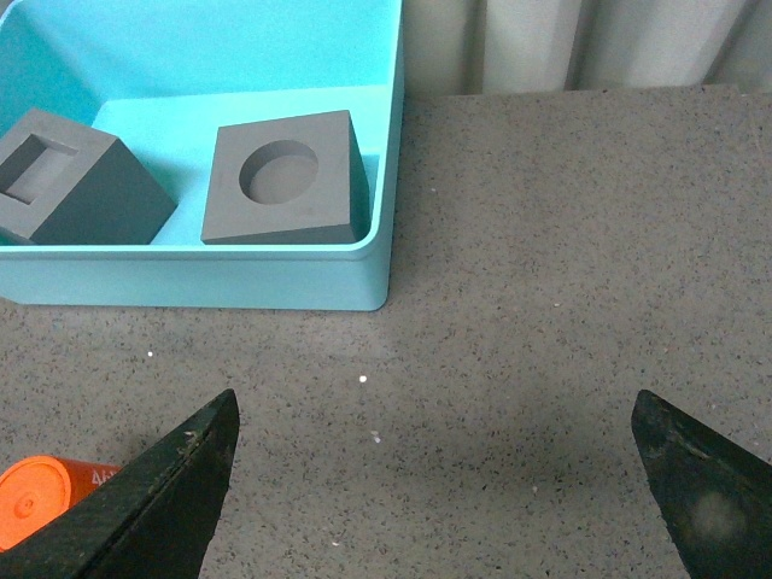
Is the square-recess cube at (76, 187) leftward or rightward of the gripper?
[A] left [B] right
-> [A]
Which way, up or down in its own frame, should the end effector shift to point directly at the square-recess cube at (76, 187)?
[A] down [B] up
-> [A]
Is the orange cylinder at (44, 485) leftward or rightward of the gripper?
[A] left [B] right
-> [A]
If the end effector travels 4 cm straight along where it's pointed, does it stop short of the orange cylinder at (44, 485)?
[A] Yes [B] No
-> [A]
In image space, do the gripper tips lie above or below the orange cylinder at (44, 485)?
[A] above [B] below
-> [A]
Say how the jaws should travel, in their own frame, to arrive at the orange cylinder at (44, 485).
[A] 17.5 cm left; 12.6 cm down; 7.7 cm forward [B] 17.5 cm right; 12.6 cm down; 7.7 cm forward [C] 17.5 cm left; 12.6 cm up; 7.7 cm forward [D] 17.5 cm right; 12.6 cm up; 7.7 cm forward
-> [A]
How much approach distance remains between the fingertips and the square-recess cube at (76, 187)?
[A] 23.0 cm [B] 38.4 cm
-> [A]
